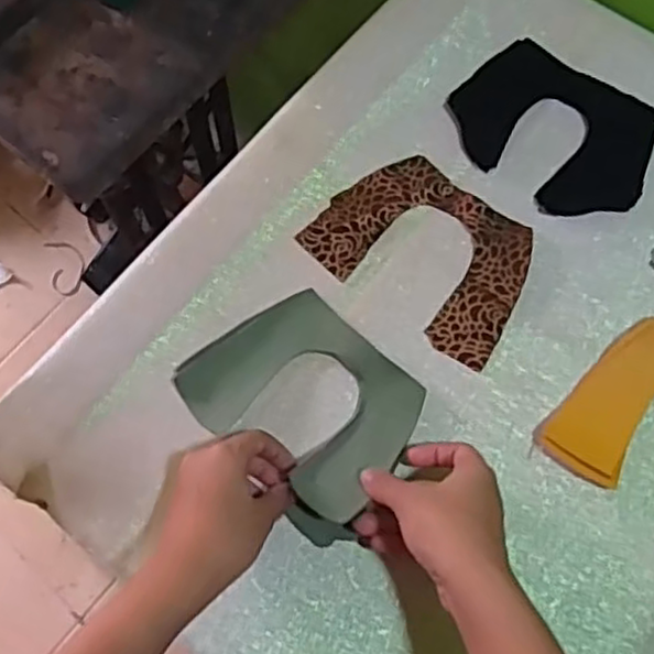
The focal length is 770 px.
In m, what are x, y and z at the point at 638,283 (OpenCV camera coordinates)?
(0.230, -0.034, 0.594)

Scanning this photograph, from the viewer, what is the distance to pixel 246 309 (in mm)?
583

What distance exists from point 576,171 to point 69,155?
0.416 meters

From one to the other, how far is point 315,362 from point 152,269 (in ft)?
0.471

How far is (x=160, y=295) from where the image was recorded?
58.3cm

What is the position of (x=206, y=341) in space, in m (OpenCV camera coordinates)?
(-0.090, 0.011, 0.573)

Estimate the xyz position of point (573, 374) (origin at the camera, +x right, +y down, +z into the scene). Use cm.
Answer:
(17.5, 3.3, 57.6)

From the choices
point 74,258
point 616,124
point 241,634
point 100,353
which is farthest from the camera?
point 74,258

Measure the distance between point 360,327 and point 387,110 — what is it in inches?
7.32

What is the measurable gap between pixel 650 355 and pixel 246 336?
0.946 feet

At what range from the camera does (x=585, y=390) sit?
568 millimetres

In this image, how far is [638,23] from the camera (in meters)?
0.667

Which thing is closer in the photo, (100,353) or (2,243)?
(100,353)

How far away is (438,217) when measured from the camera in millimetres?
607

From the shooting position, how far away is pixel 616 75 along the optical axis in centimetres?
64.1

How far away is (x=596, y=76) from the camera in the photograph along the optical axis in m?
0.641

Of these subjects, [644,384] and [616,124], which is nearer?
[644,384]

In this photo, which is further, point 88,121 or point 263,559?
point 88,121

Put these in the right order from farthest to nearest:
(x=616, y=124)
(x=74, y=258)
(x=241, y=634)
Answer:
(x=74, y=258) → (x=616, y=124) → (x=241, y=634)

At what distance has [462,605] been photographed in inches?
16.84

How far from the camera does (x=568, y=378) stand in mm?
575

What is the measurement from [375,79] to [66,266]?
92.0 centimetres

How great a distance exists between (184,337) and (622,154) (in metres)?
0.374
